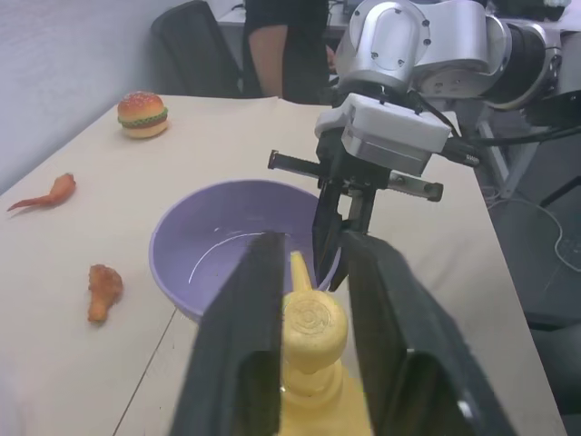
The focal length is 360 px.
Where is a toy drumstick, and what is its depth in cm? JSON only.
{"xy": [103, 287], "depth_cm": 37.9}
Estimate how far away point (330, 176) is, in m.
0.238
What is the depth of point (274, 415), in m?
0.066
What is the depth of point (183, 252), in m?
0.275
